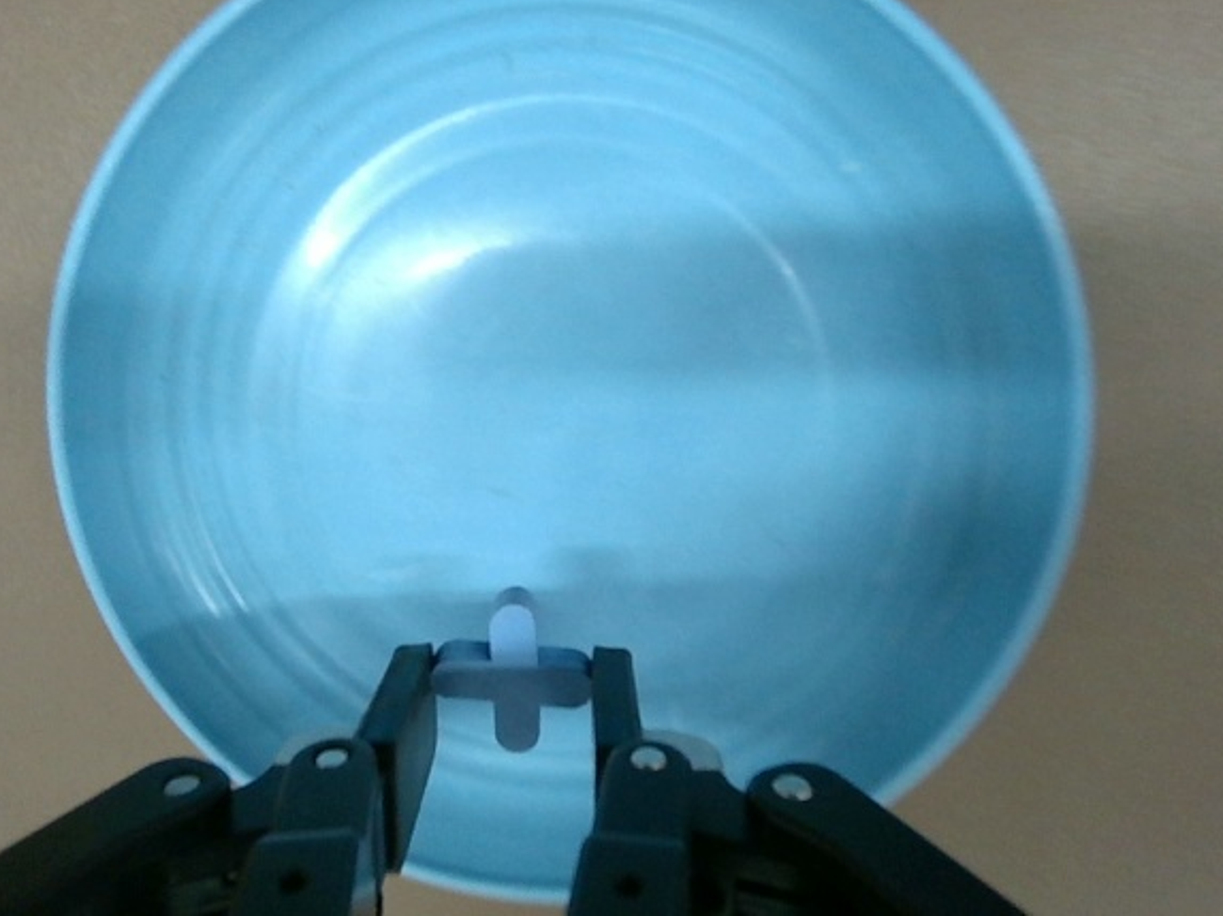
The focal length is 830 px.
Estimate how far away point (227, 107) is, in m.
0.157
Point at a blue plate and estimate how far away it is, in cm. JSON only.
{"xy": [566, 248], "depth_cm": 17.2}
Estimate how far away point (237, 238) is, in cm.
17.0
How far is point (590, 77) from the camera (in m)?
0.163
